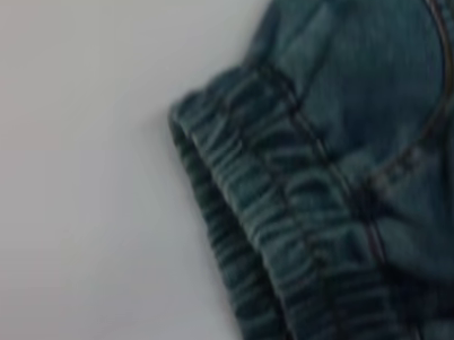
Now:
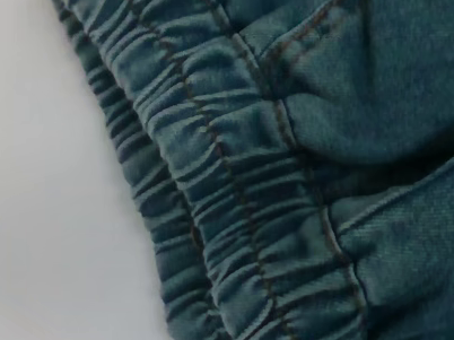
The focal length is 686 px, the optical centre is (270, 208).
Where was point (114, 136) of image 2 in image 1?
[215, 245]
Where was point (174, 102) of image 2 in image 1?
[277, 219]
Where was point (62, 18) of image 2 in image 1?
[177, 141]
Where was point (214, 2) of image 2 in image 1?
[313, 138]
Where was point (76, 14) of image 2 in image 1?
[194, 140]
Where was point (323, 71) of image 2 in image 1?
[407, 201]
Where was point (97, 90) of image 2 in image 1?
[202, 204]
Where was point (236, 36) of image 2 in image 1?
[332, 167]
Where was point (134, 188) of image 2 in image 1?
[231, 291]
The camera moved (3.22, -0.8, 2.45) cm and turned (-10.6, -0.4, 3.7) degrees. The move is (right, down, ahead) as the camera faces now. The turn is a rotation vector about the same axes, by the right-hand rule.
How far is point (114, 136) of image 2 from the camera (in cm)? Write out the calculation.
Same point in image 1: (215, 245)
Lens distortion: small
Without the rotation = (215, 245) rotated by (10.6, 0.4, -3.7) degrees = (218, 121)
Shift in x = 218 − 114 = 104 px
Pixels from centre = 218 − 270 = -52 px
Depth = (focal length × move right − pixels from centre × move ahead) / shift = (686 × 3.22 − (-52) × 2.45) / 104 = (2208.92 − (-127.4)) / 104 = 2336.32 / 104 = 22.5 cm
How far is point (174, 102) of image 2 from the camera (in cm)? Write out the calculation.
Same point in image 1: (277, 219)
Lens distortion: small
Without the rotation = (277, 219) rotated by (10.6, 0.4, -3.7) degrees = (278, 90)
Shift in x = 278 − 174 = 104 px
Pixels from centre = 278 − 270 = 8 px
Depth = (focal length × move right − pixels from centre × move ahead) / shift = (686 × 3.22 − 8 × 2.45) / 104 = (2208.92 − 19.6) / 104 = 2189.32 / 104 = 21.1 cm
